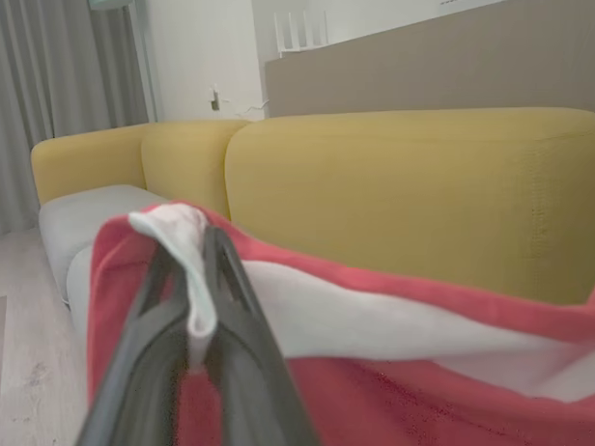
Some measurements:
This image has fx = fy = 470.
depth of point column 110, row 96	11.3 ft
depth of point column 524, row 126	2.7 ft
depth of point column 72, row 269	4.5 ft
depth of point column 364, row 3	5.8 ft
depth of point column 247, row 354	0.2 ft
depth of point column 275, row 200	4.6 ft
